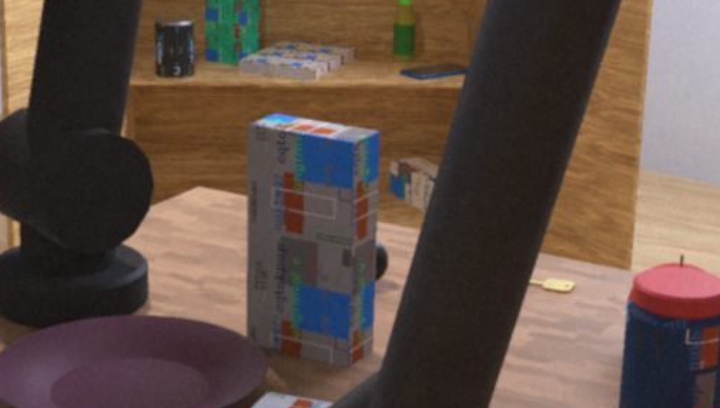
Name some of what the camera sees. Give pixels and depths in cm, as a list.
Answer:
- plate (127, 371): 116.1 cm
- box (311, 238): 117.2 cm

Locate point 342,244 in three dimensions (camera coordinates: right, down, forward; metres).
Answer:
(-0.013, 0.030, 1.160)

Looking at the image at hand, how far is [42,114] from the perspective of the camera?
1.23m

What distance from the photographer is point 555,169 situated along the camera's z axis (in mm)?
500

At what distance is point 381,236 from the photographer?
1487mm

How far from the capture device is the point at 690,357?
1.02m

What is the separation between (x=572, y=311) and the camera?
1310mm

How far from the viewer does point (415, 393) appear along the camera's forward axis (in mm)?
534

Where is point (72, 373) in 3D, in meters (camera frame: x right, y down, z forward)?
(-0.210, 0.123, 1.156)

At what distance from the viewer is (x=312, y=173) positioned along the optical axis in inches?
45.55

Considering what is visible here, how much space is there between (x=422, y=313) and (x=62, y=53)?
0.76 m

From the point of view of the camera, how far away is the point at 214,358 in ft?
3.84
